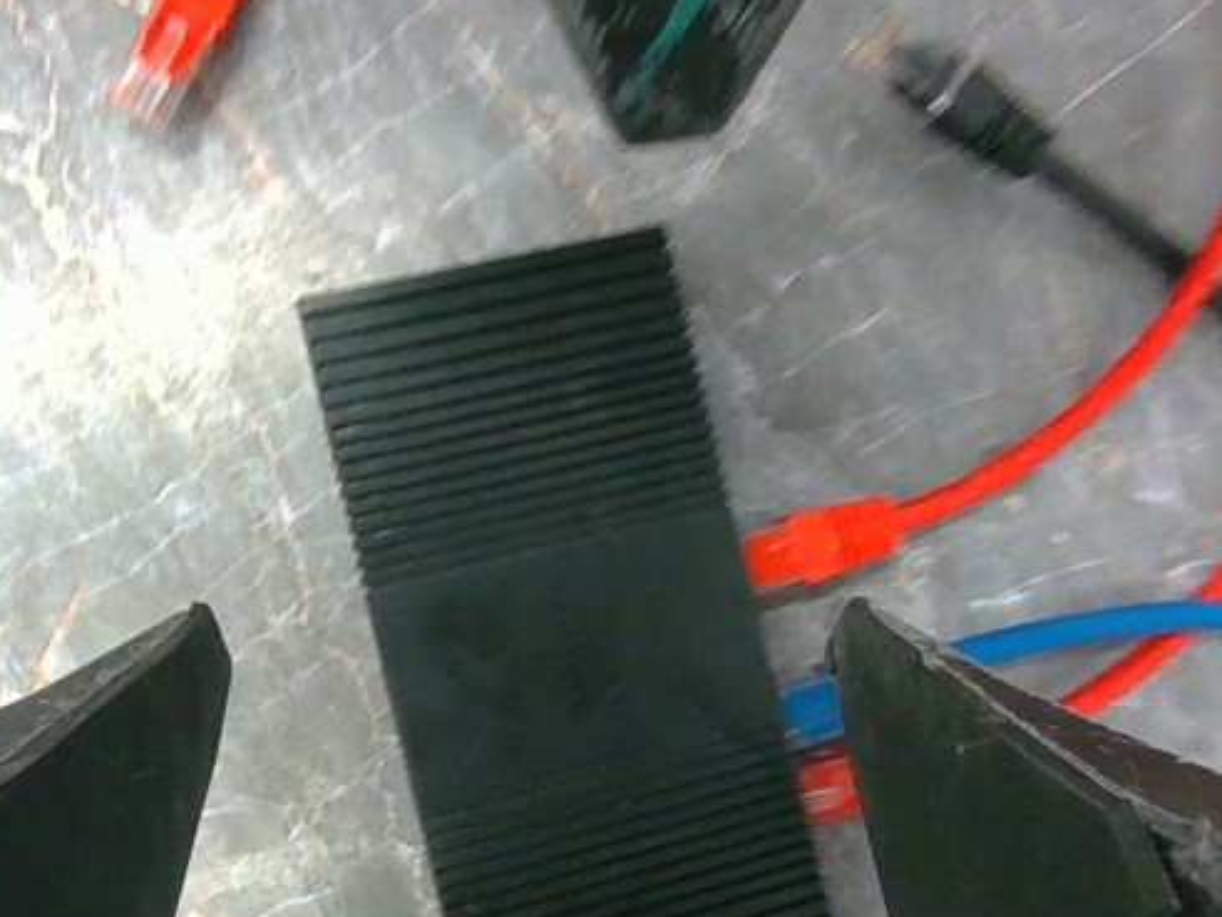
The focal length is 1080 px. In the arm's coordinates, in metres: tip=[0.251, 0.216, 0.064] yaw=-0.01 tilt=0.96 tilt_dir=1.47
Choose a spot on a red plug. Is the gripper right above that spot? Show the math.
Red plug: pixel (835, 538)
Where the gripper would land: (508, 622)
Error right in the image ≈ 0.062 m
Error up in the image ≈ 0.015 m
Image right, in the arm's axes = (cos(yaw), sin(yaw)) = (cos(-0.01), sin(-0.01)) = (1.000, -0.010)
Image up, in the arm's axes = (-sin(yaw), cos(yaw)) = (0.010, 1.000)
Move = error right × image right + error up × image up = 0.062 × (1.000, -0.010) + 0.015 × (0.010, 1.000) = (0.062, 0.014) m
Goal = tip + move = (0.251, 0.216) + (0.062, 0.014) = (0.313, 0.230) m
Length of the move = √(0.062² + 0.014²) = 0.064 m
Lined up (within 0.02 m)? 0.064 ≥ 0.02, so no
